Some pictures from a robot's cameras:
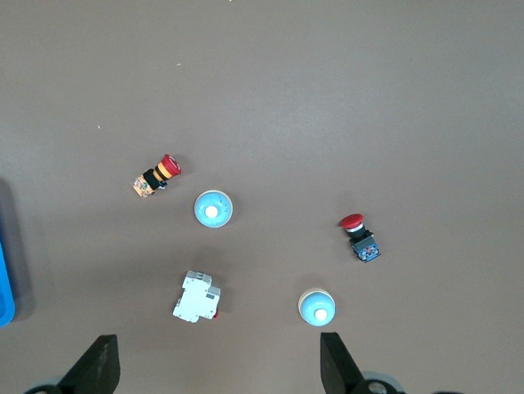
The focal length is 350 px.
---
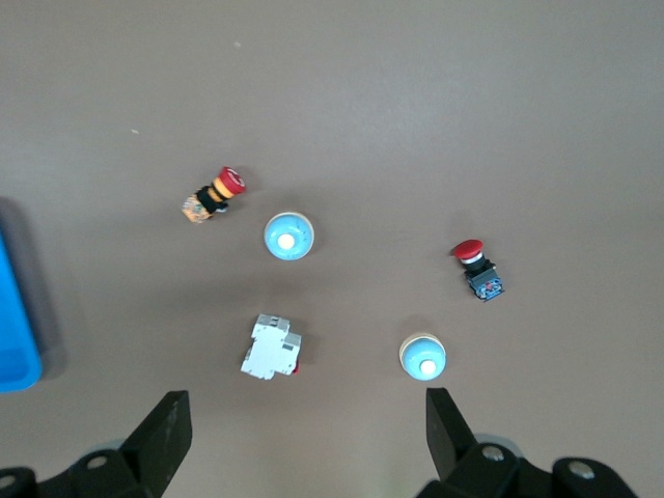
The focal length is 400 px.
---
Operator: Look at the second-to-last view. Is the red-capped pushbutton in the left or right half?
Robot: right
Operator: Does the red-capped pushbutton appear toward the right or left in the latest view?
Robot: left
